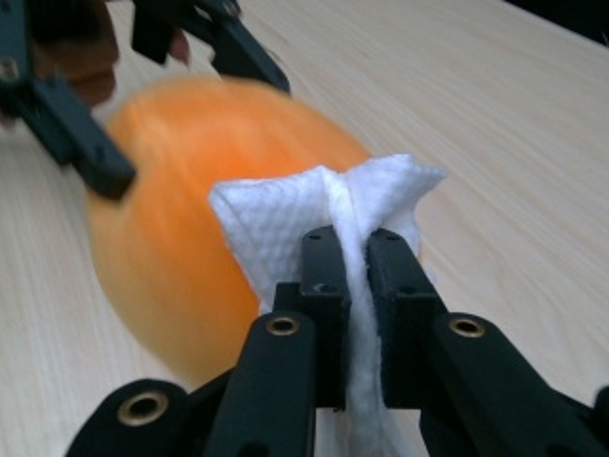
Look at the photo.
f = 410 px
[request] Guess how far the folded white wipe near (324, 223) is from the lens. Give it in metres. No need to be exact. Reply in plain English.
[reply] The photo places the folded white wipe near (324, 223) at a depth of 0.11 m.
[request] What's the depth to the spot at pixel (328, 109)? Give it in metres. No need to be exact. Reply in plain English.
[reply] The camera's distance to the spot at pixel (328, 109) comes out to 0.33 m.
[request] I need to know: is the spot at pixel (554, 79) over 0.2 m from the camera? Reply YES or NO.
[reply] YES
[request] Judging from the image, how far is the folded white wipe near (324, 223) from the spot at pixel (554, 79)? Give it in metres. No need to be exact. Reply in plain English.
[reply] Going straight from the folded white wipe near (324, 223) to the spot at pixel (554, 79) covers 0.39 m.
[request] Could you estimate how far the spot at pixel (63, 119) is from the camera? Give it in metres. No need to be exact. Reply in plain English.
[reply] The z-distance from the camera to the spot at pixel (63, 119) is 0.12 m.
